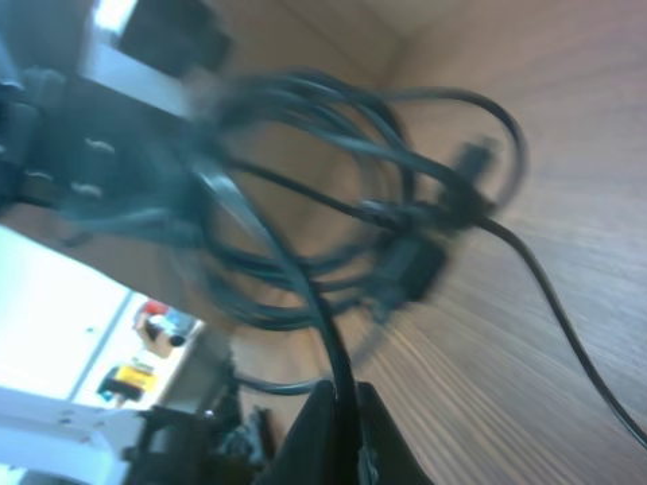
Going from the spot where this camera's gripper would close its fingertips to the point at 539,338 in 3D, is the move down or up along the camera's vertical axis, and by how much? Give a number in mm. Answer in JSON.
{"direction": "down", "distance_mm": 31}

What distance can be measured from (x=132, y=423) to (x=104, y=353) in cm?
222.9

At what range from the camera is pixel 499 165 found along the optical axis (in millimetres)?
422

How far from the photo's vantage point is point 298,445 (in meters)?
0.06

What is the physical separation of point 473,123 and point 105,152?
42.0 centimetres

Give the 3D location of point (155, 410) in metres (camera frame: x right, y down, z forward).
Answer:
(-0.175, 0.176, 0.468)

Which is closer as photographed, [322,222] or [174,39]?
[174,39]

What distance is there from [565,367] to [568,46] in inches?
12.75

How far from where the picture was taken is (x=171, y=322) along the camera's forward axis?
2167 millimetres

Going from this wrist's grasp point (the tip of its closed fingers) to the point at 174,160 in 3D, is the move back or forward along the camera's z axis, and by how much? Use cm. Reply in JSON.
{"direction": "forward", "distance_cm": 8.6}

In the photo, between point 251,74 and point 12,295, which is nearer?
point 251,74

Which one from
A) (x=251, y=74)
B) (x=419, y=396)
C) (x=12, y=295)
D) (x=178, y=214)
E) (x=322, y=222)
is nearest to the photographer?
(x=178, y=214)

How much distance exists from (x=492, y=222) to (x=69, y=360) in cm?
261.1

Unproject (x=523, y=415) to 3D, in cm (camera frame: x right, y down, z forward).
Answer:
(12.8, 11.1, 27.1)

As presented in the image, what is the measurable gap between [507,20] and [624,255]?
1.380 feet

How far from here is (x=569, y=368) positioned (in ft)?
0.85

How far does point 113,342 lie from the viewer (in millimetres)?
2387

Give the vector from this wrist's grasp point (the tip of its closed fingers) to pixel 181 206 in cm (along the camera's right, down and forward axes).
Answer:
(-6.0, -4.9, 7.9)

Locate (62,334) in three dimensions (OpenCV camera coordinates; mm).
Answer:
(-1381, 491, 2387)

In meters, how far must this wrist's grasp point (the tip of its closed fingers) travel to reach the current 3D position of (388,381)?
0.34

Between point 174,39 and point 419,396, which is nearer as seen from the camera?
point 174,39

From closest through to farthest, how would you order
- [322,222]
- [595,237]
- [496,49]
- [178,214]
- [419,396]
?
[178,214]
[595,237]
[419,396]
[496,49]
[322,222]

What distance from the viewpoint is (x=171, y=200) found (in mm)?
175

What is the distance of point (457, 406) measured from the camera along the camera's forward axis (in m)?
0.32

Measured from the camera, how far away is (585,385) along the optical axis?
0.24 meters

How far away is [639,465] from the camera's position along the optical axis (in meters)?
0.20

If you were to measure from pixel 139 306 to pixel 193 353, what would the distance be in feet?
1.36
